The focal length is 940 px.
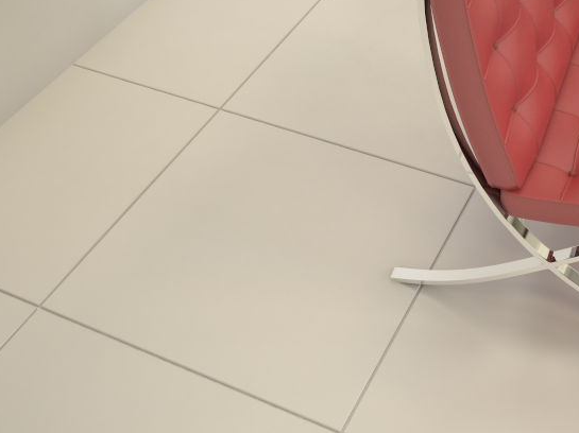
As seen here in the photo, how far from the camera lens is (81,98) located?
8.20ft

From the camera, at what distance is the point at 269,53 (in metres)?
2.58

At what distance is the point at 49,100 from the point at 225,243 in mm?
731

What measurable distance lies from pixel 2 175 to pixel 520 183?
1.27 meters

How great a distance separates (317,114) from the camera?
238 cm

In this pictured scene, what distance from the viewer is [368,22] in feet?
8.68

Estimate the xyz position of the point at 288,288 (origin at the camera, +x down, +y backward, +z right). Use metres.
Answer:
(0.15, -2.00, 0.00)

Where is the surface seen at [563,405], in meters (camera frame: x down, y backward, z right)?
(0.35, -1.75, 0.51)

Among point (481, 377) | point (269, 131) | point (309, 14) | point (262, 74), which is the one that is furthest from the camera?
point (309, 14)

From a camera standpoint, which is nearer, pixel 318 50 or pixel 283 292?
pixel 283 292

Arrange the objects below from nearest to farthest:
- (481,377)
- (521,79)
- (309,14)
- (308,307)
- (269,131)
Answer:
(521,79)
(481,377)
(308,307)
(269,131)
(309,14)

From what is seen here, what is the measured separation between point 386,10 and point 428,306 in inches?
42.8

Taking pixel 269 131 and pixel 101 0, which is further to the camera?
pixel 101 0

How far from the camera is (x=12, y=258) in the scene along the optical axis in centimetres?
212

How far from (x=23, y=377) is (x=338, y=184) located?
0.79m

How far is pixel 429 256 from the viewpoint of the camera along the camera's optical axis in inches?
79.6

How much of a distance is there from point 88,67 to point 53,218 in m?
0.57

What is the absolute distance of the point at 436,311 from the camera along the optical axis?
75.6 inches

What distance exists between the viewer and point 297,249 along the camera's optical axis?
207cm

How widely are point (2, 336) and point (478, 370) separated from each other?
950 mm

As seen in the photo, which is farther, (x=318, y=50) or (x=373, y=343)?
(x=318, y=50)

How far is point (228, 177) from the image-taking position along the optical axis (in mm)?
2246

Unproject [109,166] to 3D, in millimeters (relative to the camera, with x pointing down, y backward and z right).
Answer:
(-124, -2307, -430)
